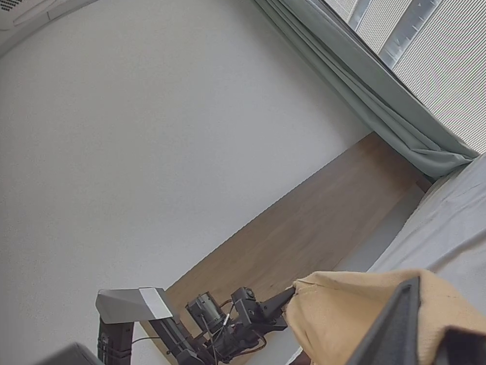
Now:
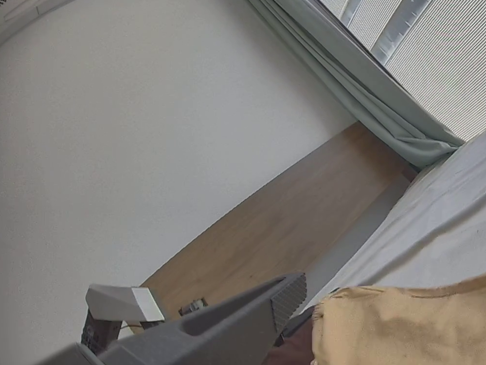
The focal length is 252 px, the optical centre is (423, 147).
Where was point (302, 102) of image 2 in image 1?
[318, 113]
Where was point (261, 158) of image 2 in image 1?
[279, 169]
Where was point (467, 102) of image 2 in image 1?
[481, 115]
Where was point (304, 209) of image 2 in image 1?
[323, 220]
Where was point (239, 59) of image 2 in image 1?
[255, 69]
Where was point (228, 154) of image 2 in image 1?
[247, 164]
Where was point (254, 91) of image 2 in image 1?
[270, 101]
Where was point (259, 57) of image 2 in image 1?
[275, 67]
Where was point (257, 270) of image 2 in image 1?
[278, 279]
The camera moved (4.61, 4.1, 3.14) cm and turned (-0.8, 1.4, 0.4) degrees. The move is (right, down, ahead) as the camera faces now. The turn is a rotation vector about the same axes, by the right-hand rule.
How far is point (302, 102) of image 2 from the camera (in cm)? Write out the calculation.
In image 1: (318, 113)
Lens distortion: too large to triangulate
Depth by eye ≈ 134.7 cm
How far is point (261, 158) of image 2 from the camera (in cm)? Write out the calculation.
In image 1: (279, 169)
Lens distortion: too large to triangulate
Depth by eye ≈ 106.5 cm
